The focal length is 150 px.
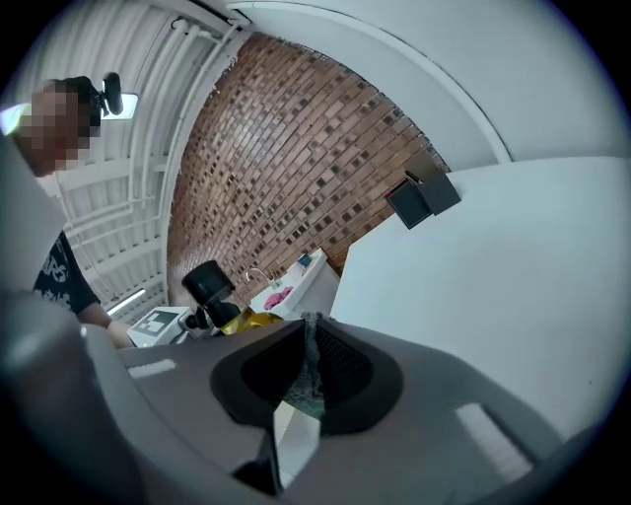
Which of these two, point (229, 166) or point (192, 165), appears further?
point (192, 165)

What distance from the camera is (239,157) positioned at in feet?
2.917

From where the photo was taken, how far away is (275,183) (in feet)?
2.870

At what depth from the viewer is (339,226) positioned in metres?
0.836

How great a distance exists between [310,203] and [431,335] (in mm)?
817

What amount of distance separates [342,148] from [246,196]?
71.1cm

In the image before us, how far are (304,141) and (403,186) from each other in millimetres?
633

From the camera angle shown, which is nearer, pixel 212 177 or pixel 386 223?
pixel 386 223

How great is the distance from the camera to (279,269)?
112.3 cm

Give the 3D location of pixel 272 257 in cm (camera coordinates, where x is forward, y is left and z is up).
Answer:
(110.3, 30.4, -8.1)

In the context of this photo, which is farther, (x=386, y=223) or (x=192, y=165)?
(x=192, y=165)

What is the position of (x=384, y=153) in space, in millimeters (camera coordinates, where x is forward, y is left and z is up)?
(611, -346, 456)

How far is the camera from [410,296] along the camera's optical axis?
20.3cm

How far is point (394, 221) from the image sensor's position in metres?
0.545

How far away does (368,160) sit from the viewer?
65.2 centimetres

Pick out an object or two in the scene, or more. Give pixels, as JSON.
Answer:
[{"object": "thin grey-green cloth", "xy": [307, 374]}]

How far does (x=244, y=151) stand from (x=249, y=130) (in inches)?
5.72

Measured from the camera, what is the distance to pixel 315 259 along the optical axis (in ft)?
2.852
